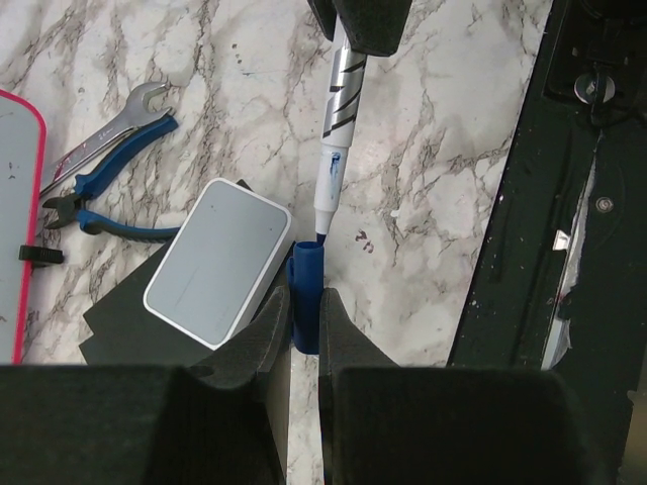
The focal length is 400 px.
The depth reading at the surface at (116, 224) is 0.344 metres.
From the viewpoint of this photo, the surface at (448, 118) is 0.338 metres away.
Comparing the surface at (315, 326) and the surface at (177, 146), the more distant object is the surface at (177, 146).
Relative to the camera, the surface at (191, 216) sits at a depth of 0.273 metres.
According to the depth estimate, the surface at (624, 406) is 0.272 metres from the camera.
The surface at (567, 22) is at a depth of 0.335 metres.
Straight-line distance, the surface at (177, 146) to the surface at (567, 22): 0.362 metres.
